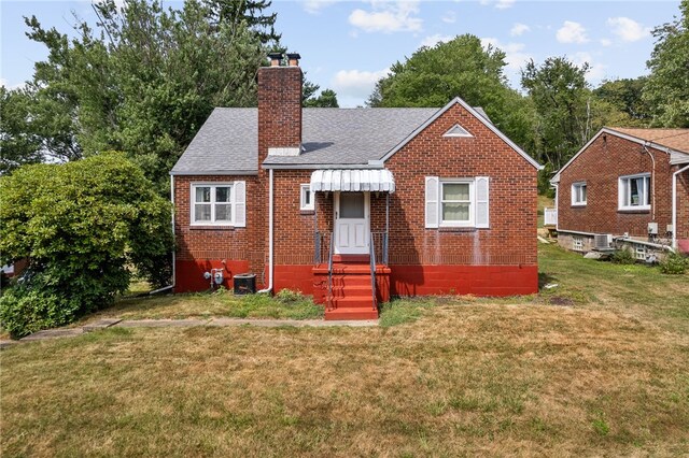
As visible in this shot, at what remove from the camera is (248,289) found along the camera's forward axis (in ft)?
43.1

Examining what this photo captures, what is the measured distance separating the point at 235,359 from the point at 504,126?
113 feet

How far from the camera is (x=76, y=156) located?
4103 centimetres

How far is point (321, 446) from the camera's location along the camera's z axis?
4961mm

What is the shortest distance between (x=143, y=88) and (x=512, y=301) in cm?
2103

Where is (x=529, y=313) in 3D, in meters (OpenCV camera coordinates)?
(4.68, 2.14, 10.45)

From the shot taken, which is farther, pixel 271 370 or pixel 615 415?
pixel 271 370

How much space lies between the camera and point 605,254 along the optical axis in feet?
64.8

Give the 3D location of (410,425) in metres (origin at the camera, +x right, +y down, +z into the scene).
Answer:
(0.87, 2.58, 5.41)

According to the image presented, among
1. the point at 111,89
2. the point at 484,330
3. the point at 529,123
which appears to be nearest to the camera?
the point at 484,330

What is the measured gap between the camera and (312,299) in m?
12.3

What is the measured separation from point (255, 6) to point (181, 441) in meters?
46.8

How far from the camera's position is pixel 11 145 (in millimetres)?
36281

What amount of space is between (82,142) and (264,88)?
741 inches

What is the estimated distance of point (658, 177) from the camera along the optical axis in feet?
58.1

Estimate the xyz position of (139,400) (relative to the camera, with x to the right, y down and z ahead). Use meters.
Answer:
(-3.01, 2.52, 6.05)

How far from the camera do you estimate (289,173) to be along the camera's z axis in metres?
13.0

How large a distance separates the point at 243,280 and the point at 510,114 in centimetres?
3234

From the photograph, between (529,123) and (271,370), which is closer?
(271,370)

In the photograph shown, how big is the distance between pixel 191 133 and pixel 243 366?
1906 centimetres

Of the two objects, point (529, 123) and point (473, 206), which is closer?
point (473, 206)

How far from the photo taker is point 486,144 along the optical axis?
1245 centimetres

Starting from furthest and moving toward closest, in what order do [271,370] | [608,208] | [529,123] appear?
[529,123], [608,208], [271,370]
